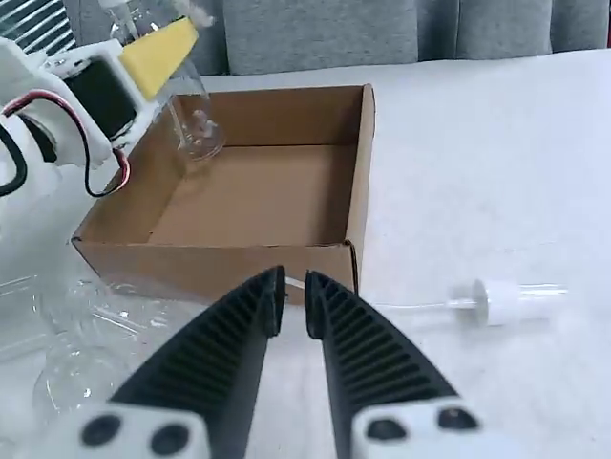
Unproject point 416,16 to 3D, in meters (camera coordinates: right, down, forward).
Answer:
(0.106, -0.187, 0.394)

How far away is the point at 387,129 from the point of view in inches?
13.84

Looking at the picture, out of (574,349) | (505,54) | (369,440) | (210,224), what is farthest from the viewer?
(505,54)

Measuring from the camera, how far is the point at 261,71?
0.449m

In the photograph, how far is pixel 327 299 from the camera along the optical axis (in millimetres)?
121

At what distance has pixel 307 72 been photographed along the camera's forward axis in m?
0.441

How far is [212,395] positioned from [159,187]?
0.780 ft

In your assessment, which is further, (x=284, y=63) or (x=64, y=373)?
(x=284, y=63)

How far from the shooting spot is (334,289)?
4.96 inches

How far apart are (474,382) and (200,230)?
0.612 feet

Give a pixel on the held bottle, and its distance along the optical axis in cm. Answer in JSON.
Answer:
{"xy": [196, 125], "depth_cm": 32.6}

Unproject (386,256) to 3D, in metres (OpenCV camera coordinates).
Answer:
(0.052, 0.020, 0.259)

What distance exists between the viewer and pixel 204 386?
0.288ft

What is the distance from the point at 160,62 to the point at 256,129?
0.105 metres

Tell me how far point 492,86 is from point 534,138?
80 mm

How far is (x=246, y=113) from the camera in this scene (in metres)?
0.328

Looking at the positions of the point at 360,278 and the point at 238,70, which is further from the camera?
the point at 238,70

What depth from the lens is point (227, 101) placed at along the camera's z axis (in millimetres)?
323
